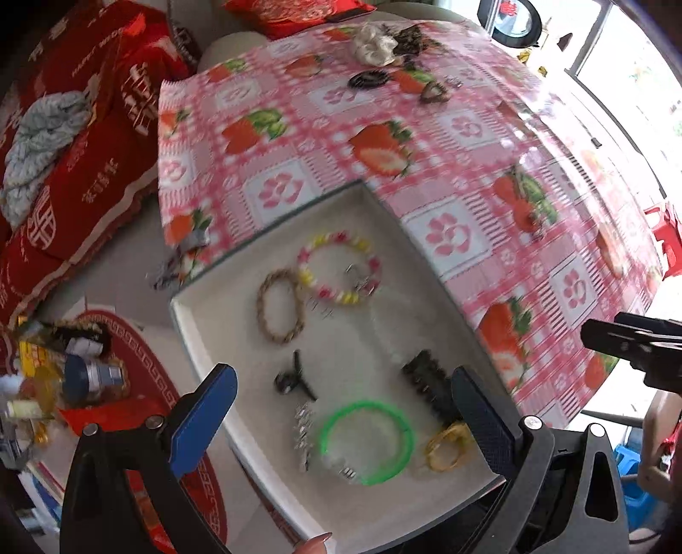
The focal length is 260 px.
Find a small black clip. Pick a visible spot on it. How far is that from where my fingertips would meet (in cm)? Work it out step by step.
Where the fingertips would meet: at (343, 359), depth: about 13.1 cm
Small black clip: at (294, 379), depth: about 19.4 cm
Forward = object depth - fingertip depth = 19.4 - 13.1 = 6.3 cm
Right of the fingertips: about -3.8 cm
Down from the fingertips: about 3.4 cm
Distance = sqrt(forward^2 + right^2 + down^2) = sqrt(6.3^2 + (-3.8)^2 + 3.4^2) = 8.1 cm
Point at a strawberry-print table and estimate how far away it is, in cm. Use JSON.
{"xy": [469, 141], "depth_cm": 26.3}
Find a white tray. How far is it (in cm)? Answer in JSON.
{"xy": [222, 307], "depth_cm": 22.5}
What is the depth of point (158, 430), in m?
0.06
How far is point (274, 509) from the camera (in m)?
0.17
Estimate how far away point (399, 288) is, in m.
0.22
